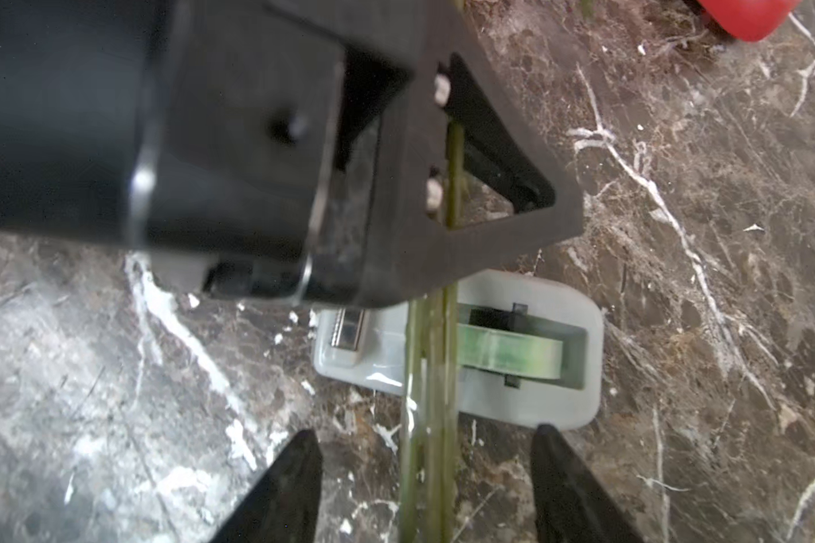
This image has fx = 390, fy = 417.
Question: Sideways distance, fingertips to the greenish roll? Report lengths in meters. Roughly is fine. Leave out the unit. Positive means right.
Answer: 0.03

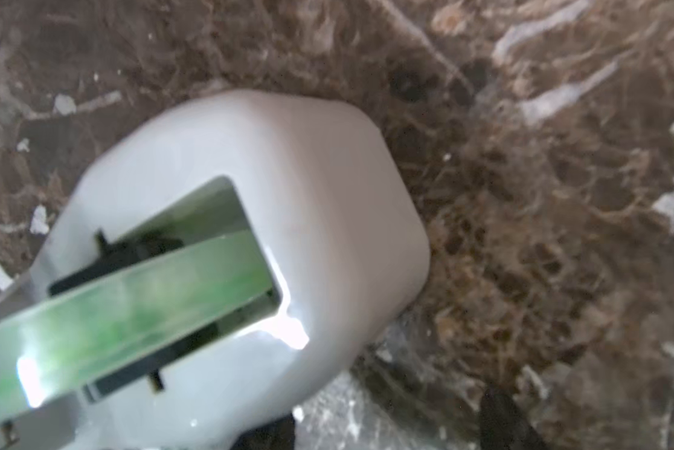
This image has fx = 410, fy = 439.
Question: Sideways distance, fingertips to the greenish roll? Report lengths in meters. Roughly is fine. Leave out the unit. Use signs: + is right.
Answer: -0.05

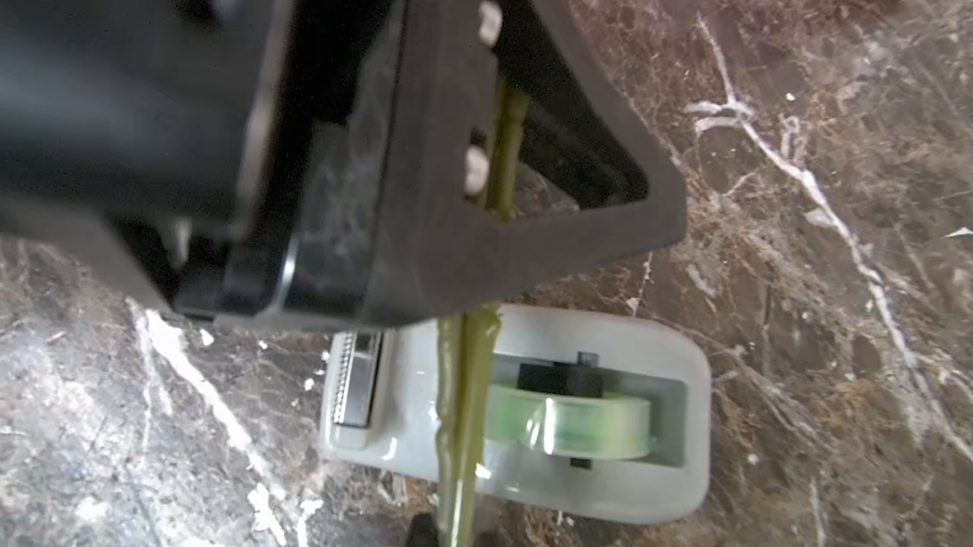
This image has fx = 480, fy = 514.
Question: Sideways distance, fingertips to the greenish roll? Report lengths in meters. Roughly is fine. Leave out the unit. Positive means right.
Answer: 0.03

